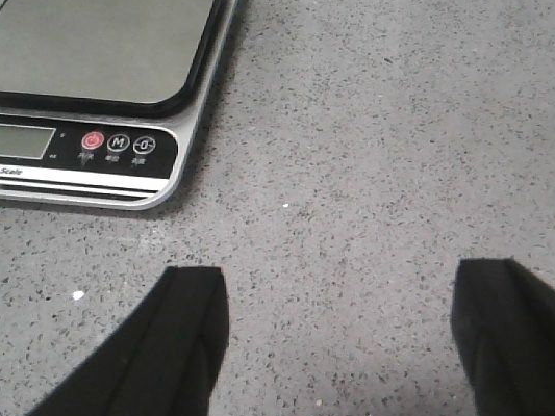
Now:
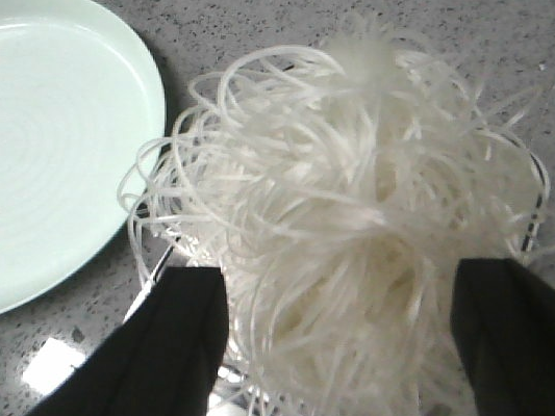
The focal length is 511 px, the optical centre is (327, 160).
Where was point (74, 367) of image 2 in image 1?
out of view
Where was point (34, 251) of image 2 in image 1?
out of view
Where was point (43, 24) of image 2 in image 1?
out of view
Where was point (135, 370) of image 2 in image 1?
on the gripper
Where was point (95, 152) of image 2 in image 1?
out of view
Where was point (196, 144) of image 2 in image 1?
out of view
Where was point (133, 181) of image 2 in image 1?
out of view
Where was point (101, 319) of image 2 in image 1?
out of view
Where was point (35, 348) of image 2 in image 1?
out of view
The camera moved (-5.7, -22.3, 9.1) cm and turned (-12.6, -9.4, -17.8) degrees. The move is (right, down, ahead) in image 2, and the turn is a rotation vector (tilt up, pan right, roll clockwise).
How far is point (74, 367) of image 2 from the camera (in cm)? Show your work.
Match in image 1: out of view, so can't triangulate
Depth by eye: about 23.0 cm
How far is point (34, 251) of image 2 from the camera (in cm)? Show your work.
Match in image 1: out of view, so can't triangulate
Depth by eye: about 24.3 cm
